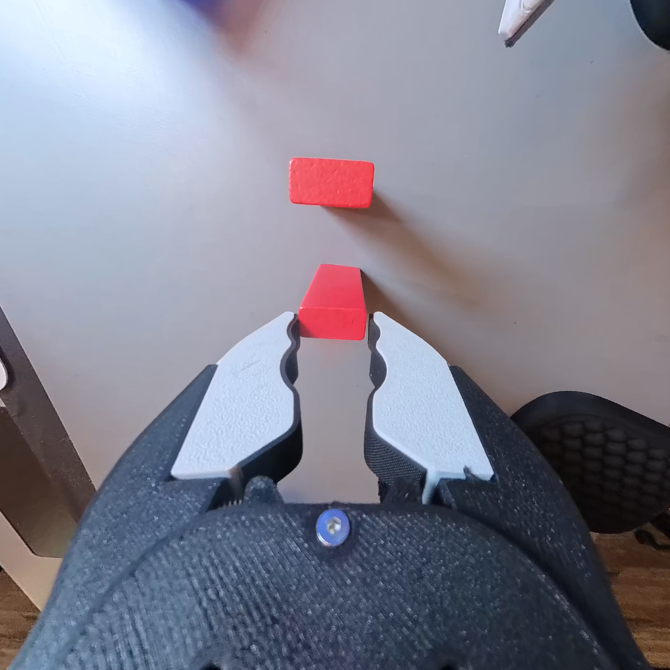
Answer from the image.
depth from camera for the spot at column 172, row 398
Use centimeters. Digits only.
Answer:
25.7
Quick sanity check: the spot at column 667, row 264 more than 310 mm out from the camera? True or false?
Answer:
false
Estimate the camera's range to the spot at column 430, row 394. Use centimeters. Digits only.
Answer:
8.3
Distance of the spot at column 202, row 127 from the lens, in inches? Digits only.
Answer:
6.7
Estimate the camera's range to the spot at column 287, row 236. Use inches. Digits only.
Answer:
7.6
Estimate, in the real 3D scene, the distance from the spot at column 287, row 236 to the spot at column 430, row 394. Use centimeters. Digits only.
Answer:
15.3
